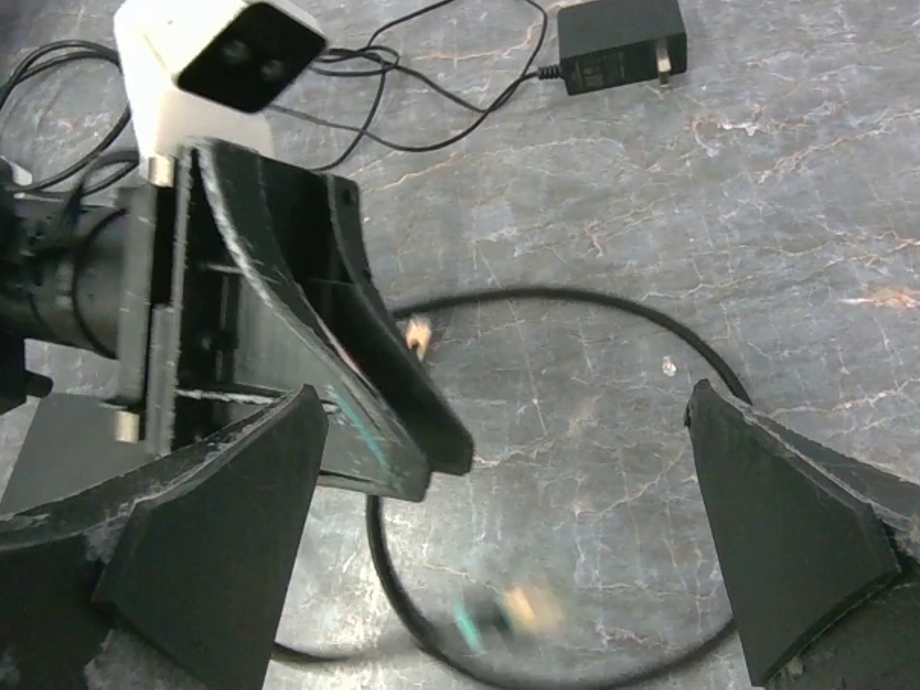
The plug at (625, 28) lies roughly 31.0 cm from the fingertips.
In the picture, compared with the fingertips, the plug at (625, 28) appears higher.
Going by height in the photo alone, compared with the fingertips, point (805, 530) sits lower.
